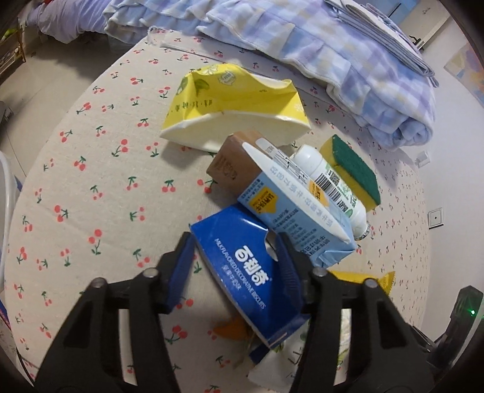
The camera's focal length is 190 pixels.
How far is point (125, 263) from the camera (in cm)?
10.8
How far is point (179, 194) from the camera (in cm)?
13.9
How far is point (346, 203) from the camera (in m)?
0.15
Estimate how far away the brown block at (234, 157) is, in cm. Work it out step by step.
True span ~ 2.8 cm
Edge pixels: (220, 148), (259, 173)
Span in pixels = sqrt((259 - 220)**2 + (173 - 148)**2) = 46 px
Distance from the camera = focal length * true span / span in pixels = 190 * 2.8 / 46 = 11.6 cm
